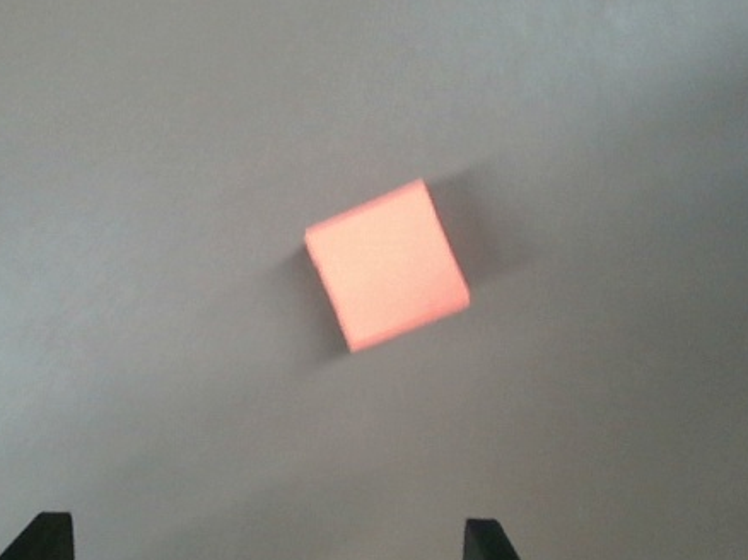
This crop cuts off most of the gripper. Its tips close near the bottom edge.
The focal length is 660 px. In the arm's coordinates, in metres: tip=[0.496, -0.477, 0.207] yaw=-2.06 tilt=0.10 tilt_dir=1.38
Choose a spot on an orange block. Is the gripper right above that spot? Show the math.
Orange block: pixel (383, 256)
Going straight down, the gripper lands at: (328, 372)
Gap right in the picture ~ 0.030 m
Gap up in the picture ~ 0.067 m
Picture right, in the arm's axes = (cos(yaw), sin(yaw)) = (cos(-2.06), sin(-2.06)) = (-0.470, -0.883)
Picture up, in the arm's axes = (-sin(yaw), cos(yaw)) = (0.883, -0.470)
Move = gap right * picture right + gap up * picture up = 0.030 * (-0.470, -0.883) + 0.067 * (0.883, -0.470) = (0.045, -0.058) m
Target = tip + move = (0.496, -0.477) + (0.045, -0.058) = (0.541, -0.535) m
Distance to move = sqrt(0.045**2 + (-0.058)**2) = 0.073 m
Lined up (within 0.02 m)? 0.073 >= 0.02, so no
